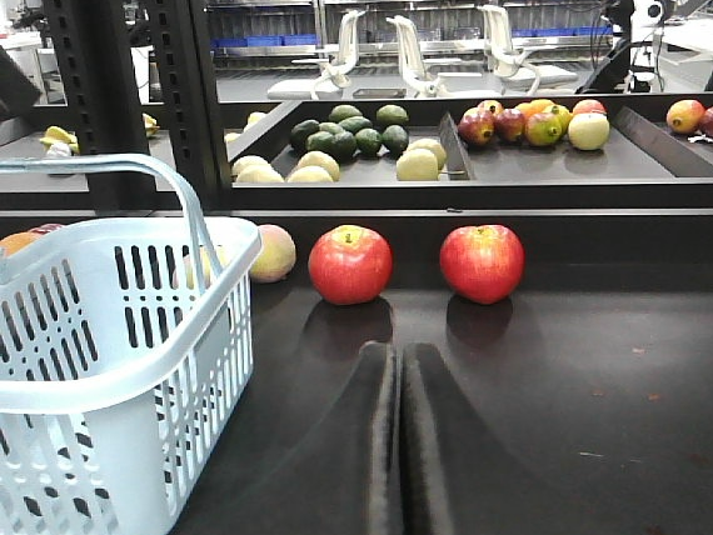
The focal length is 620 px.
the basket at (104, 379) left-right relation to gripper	Left
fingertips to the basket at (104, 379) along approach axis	19cm
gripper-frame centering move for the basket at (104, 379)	16cm left and 13cm down
